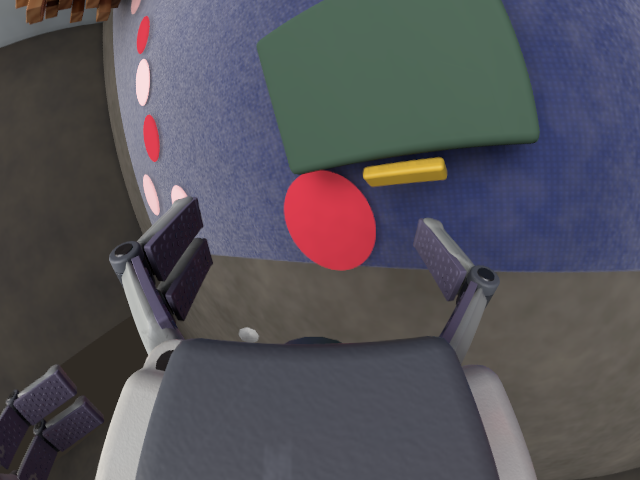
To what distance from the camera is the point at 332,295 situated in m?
0.452

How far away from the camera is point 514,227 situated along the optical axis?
0.715ft

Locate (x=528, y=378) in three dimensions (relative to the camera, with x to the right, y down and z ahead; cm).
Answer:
(36.9, 24.5, 27.2)

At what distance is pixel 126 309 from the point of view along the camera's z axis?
3.463ft

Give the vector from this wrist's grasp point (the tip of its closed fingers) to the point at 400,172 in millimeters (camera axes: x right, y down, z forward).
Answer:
(77, -56, 74)

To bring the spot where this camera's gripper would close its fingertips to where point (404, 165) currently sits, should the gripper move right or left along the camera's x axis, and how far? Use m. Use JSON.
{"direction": "right", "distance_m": 0.081}

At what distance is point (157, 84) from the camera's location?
486 millimetres

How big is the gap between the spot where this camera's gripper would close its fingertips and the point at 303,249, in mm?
286

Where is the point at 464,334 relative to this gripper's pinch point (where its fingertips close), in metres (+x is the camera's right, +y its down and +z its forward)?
(0.052, 0.035, -0.067)

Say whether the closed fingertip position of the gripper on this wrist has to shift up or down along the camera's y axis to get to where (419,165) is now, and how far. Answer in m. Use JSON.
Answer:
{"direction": "up", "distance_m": 0.060}

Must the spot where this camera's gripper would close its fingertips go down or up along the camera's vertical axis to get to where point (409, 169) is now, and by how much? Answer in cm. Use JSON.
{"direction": "up", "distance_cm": 5.7}

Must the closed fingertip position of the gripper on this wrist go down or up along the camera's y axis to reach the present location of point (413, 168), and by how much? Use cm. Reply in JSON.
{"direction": "up", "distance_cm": 5.8}

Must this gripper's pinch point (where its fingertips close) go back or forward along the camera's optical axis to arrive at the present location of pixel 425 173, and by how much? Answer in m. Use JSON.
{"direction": "forward", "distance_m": 0.063}

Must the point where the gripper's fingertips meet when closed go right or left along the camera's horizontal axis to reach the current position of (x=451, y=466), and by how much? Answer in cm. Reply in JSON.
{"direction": "right", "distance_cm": 1.5}

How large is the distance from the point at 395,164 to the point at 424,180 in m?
0.031

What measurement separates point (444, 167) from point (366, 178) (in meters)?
0.075

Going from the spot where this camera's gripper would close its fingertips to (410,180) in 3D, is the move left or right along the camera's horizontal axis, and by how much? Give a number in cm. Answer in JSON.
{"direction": "right", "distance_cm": 8.9}

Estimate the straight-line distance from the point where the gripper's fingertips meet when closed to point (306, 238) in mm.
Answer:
270

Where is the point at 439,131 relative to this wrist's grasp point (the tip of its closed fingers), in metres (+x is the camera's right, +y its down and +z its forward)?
(0.102, -0.083, 0.036)

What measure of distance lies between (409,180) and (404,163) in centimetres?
1.7
